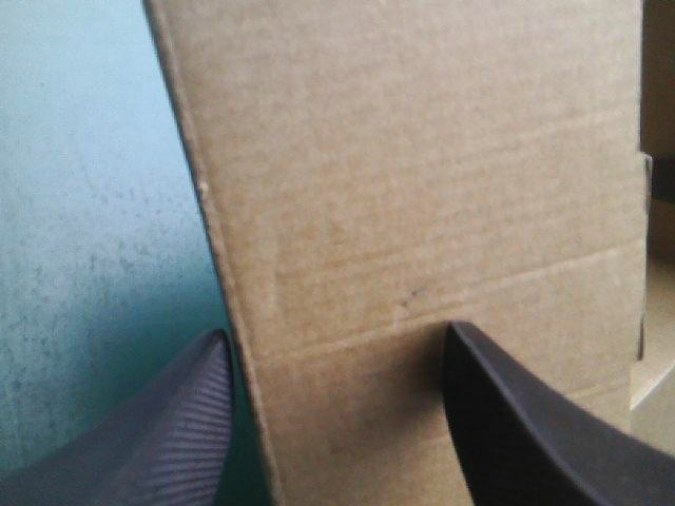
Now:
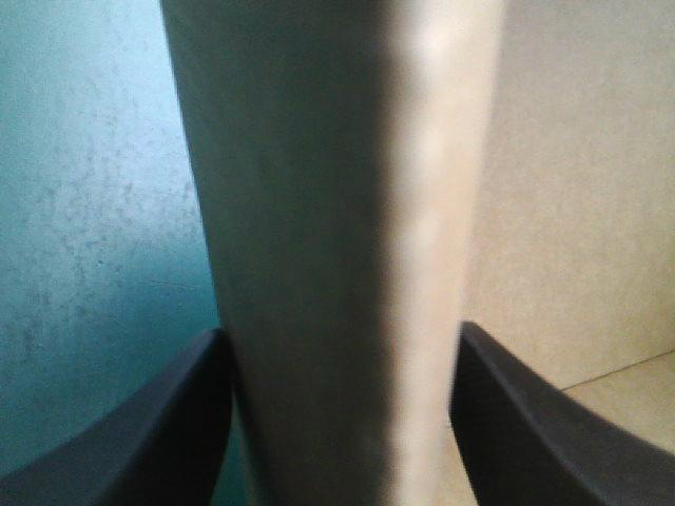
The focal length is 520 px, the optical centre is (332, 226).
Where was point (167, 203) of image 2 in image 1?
[79, 283]
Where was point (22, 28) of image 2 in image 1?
out of view
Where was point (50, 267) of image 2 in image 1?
out of view
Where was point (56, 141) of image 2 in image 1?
out of view
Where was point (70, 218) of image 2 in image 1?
out of view
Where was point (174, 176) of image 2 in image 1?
[81, 258]
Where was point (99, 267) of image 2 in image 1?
[27, 352]
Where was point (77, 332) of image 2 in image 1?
[18, 415]
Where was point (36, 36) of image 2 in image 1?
out of view
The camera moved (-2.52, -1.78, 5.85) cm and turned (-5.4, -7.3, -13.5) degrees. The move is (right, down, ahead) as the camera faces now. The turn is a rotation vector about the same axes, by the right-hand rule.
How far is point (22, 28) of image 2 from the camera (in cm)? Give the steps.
Match in image 1: out of view, so can't triangulate
Depth by eye ~ 30.4 cm
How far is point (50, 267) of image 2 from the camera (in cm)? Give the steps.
Match in image 1: out of view, so can't triangulate
Depth by eye ~ 28.7 cm
